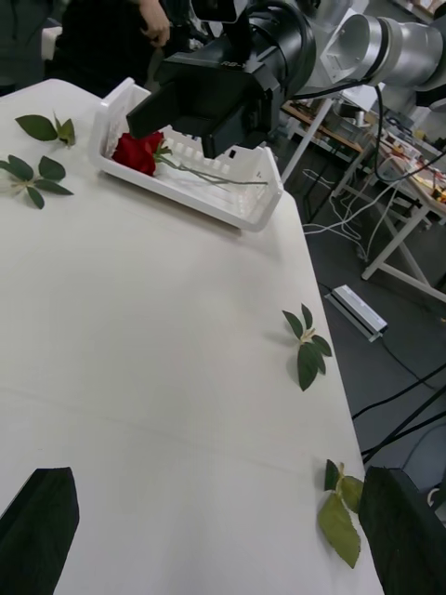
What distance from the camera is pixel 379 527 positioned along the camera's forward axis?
0.101 metres

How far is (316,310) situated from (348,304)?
5.662 ft

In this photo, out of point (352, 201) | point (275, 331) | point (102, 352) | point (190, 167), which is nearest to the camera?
point (102, 352)

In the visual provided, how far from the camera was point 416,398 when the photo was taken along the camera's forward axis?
204.4 cm

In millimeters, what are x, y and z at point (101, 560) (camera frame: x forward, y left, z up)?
(273, 90, -199)

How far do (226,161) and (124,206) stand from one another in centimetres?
37.4

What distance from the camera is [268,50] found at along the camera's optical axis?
31.8 cm

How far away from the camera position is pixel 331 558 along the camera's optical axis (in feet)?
1.157

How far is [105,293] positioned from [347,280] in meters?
2.490

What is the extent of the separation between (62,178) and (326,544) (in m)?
0.643

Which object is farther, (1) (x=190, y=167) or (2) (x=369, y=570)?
(1) (x=190, y=167)

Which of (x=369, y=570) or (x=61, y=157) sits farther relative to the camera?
(x=61, y=157)

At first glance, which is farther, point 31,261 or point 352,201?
point 352,201

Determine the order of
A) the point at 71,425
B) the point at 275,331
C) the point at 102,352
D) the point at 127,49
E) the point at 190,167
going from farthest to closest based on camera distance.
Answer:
the point at 127,49 → the point at 190,167 → the point at 275,331 → the point at 102,352 → the point at 71,425

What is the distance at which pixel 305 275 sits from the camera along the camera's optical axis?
76.4cm

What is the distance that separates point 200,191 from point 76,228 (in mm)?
356

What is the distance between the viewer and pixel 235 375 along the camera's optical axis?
1.551 ft

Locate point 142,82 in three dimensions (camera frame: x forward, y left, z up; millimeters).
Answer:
(1473, 319, 880)

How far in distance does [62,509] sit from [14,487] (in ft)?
0.773

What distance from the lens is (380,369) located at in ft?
6.807

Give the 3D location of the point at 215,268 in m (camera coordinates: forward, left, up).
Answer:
(0.631, 0.010, 0.051)

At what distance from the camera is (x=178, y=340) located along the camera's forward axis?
47.2 cm

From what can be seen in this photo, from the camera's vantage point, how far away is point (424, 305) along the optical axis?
3.024 m
